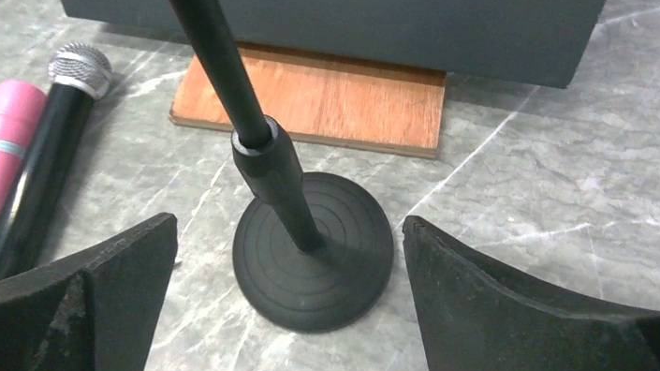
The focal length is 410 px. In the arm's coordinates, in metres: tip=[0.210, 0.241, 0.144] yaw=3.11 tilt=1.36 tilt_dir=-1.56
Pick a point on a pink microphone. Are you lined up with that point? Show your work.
Pink microphone: at (17, 101)
Where the gripper would land if lowered straight down: (334, 292)
Gap right in the image ≈ -0.263 m
Gap up in the image ≈ 0.161 m
Image right, in the arm's axes = (cos(yaw), sin(yaw)) = (cos(3.11), sin(3.11)) = (-1.000, 0.032)
Image up, in the arm's axes = (-sin(yaw), cos(yaw)) = (-0.032, -1.000)
Move = gap right * image right + gap up * image up = -0.263 * (-1.000, 0.032) + 0.161 * (-0.032, -1.000) = (0.258, -0.169) m
Target = tip + move = (0.210, 0.241) + (0.258, -0.169) = (0.468, 0.072) m
Length of the move = sqrt(0.258^2 + (-0.169)^2) = 0.308 m
Lined up (within 0.02 m)? 0.308 >= 0.02, so no
